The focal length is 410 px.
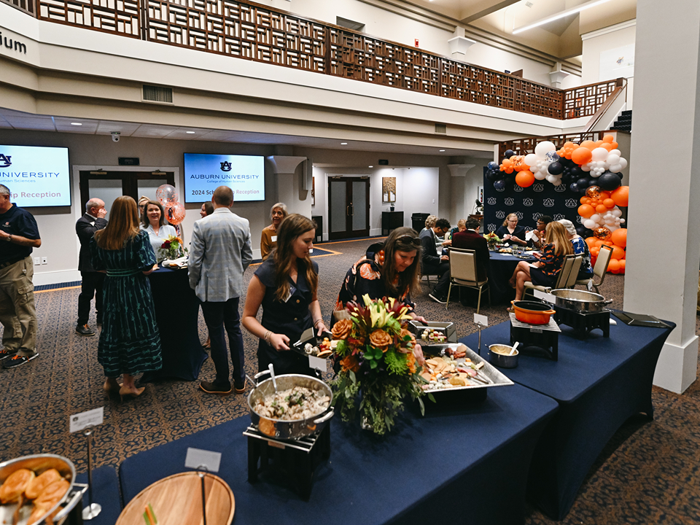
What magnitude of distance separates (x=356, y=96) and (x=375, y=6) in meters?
6.15

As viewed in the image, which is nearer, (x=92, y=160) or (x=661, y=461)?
(x=661, y=461)

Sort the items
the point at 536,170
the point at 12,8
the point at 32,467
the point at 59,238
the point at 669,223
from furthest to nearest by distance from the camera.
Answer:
the point at 536,170, the point at 59,238, the point at 12,8, the point at 669,223, the point at 32,467

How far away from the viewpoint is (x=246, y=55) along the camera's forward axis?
6.41m

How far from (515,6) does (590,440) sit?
16.9 meters

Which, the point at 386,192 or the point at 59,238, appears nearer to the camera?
the point at 59,238

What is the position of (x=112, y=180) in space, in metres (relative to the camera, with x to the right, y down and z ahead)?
(-4.57, -1.58, 7.49)

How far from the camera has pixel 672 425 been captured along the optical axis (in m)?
3.02

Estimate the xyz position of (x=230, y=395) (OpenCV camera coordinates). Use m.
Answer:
(-0.97, 1.07, 3.22)

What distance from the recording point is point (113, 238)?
2678 millimetres

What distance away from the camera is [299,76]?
269 inches

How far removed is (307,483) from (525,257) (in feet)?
17.5

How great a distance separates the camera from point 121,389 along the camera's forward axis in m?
3.03

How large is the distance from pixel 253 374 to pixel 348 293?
68.8 inches

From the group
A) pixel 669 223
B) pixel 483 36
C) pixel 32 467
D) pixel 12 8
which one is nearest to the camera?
pixel 32 467

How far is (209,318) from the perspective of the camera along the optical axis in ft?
10.2

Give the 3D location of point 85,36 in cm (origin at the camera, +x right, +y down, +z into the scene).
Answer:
(-326, -279, 477)

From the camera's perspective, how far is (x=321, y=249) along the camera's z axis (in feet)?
38.5

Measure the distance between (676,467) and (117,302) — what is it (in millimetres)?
3647

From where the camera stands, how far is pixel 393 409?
4.69ft

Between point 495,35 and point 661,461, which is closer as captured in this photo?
point 661,461

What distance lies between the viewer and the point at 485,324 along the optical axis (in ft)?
6.82

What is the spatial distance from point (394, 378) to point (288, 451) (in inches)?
16.6
